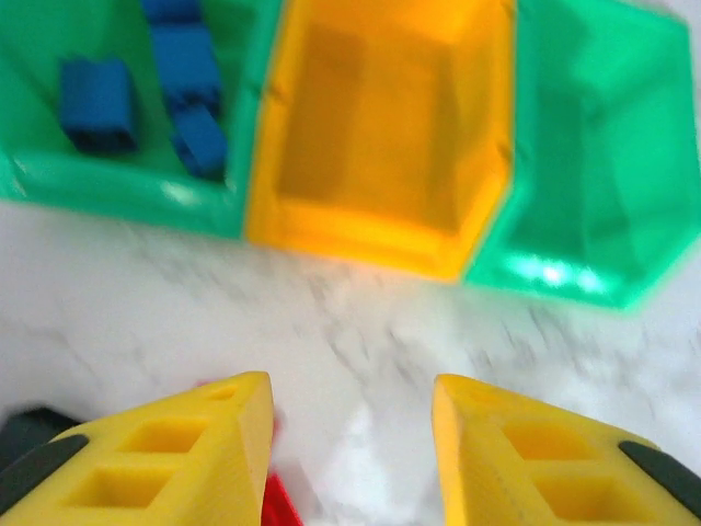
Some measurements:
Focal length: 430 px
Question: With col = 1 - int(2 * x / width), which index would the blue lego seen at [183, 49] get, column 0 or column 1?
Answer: column 1

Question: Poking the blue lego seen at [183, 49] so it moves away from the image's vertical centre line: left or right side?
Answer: right

